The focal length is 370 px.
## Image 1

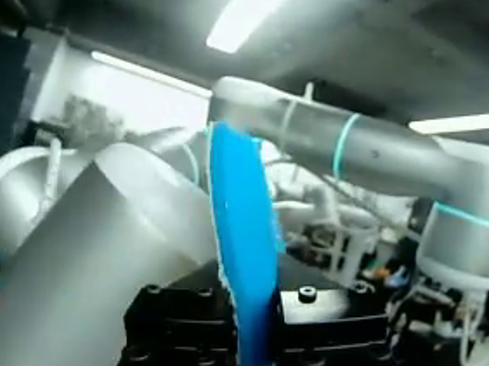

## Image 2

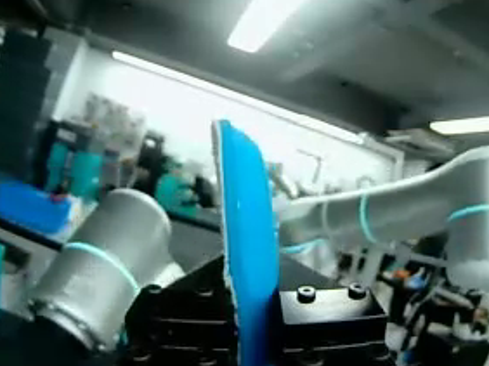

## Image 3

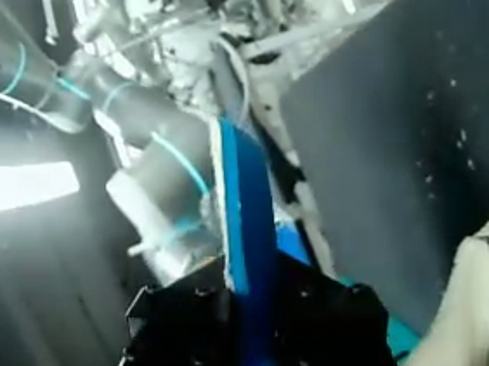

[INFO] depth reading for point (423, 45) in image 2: 2.82 metres
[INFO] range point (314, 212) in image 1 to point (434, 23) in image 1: 2.34 metres
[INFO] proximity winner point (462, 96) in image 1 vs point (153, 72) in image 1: point (462, 96) in image 1
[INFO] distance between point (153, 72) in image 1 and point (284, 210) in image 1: 4.23 metres
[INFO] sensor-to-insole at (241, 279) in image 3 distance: 0.10 metres
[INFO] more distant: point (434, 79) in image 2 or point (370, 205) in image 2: point (434, 79) in image 2
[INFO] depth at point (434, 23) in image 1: 2.66 metres
